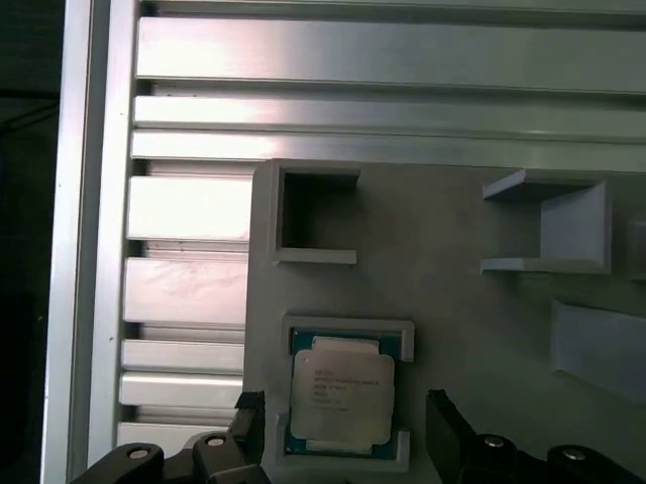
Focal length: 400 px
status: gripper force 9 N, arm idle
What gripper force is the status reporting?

The status reports a gripper force of 9 N.

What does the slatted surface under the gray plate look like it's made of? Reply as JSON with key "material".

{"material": "metal"}

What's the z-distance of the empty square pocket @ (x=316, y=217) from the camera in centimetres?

18.6

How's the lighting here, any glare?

It's uneven, with bright glare on the slats at left and a very dark area along the left edge.

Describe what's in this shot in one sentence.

A wrist camera looks down at a CPU seated in a gray holder on a gray plate, with black gripper fingers at the bottom edge and a slatted silver surface underneath.

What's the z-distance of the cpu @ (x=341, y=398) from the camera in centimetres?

16.9

